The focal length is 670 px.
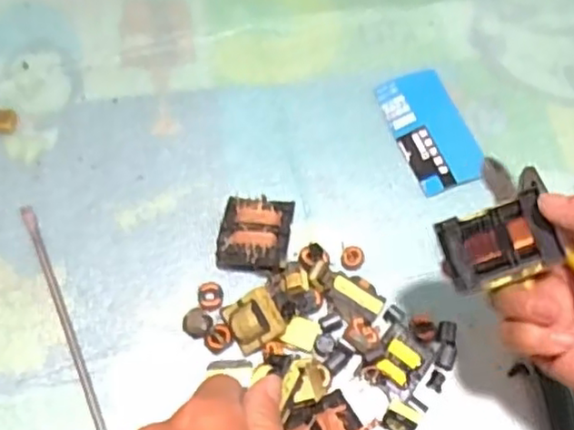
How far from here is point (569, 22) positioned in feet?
1.899

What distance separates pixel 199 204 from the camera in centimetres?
51.1

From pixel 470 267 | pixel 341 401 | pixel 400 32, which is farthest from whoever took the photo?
pixel 400 32

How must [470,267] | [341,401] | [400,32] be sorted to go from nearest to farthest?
[470,267], [341,401], [400,32]

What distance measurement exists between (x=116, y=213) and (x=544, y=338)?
322 mm

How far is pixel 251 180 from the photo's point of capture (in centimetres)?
52.0

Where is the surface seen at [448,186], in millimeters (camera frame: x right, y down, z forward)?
(126, -22, 514)

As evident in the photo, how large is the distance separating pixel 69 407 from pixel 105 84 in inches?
10.20

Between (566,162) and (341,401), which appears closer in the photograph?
(341,401)

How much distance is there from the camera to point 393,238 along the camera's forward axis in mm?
503

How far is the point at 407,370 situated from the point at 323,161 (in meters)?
0.178

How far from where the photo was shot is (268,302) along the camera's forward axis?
0.449 m

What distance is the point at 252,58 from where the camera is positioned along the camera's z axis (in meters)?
0.567

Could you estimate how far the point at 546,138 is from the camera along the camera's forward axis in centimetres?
53.0

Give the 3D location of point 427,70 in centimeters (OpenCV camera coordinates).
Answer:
(11.8, -12.2, 55.5)

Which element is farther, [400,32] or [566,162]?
[400,32]

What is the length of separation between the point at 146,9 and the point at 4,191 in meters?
0.199

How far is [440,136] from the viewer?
0.530 metres

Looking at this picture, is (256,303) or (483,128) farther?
(483,128)

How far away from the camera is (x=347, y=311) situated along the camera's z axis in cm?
46.9

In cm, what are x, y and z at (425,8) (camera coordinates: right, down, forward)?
(12.2, -18.2, 58.2)

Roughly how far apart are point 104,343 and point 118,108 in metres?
0.193

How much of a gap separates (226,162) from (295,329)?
0.146 m
